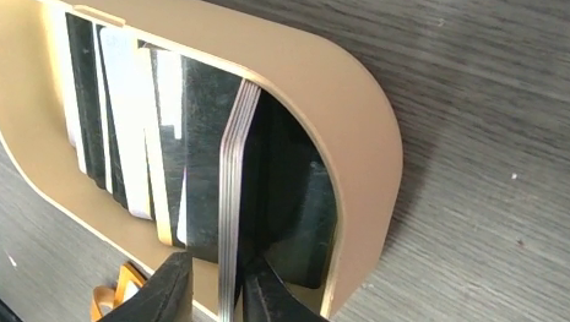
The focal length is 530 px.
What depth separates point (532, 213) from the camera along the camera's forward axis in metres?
0.15

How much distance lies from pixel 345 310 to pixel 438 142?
8.6cm

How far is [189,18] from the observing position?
0.17m

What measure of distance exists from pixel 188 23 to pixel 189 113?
0.03 m

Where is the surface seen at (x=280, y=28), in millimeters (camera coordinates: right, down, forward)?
(-2, -41, 168)

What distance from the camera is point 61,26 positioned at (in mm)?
213

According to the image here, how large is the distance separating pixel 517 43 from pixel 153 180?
0.13 m

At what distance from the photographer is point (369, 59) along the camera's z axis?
16.3 centimetres

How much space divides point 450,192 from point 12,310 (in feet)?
1.74

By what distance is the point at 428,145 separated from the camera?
16.3 centimetres

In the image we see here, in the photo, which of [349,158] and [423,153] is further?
[423,153]

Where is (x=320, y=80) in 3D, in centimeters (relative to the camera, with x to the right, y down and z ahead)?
(0.9, -2.2, 14.7)

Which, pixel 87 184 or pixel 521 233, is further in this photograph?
pixel 87 184

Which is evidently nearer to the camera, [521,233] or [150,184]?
[521,233]

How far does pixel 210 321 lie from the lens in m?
0.28

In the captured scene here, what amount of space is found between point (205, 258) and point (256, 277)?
9.0 cm

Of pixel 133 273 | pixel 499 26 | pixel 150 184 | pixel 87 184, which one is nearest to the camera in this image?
pixel 499 26

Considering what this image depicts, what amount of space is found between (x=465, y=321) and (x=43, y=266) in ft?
1.13

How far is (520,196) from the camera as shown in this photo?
0.15 meters

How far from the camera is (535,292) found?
16.1cm

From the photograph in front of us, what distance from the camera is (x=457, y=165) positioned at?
160 millimetres

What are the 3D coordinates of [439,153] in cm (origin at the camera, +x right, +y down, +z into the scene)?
(4.5, -0.2, 16.2)

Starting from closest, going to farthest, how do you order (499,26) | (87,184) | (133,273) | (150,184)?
1. (499,26)
2. (150,184)
3. (87,184)
4. (133,273)
